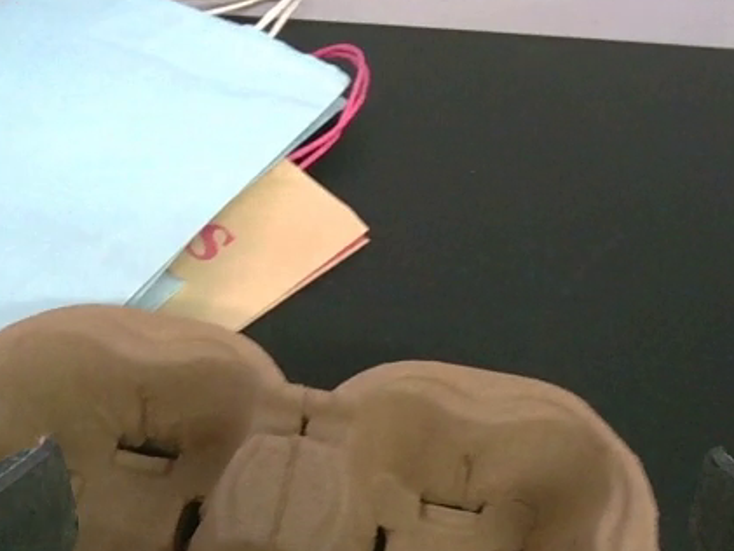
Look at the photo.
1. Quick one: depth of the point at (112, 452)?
9.4 inches
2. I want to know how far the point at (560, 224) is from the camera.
14.8 inches
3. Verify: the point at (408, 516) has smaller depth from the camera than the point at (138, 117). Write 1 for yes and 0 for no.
1
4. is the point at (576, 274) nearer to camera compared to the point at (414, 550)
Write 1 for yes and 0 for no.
0
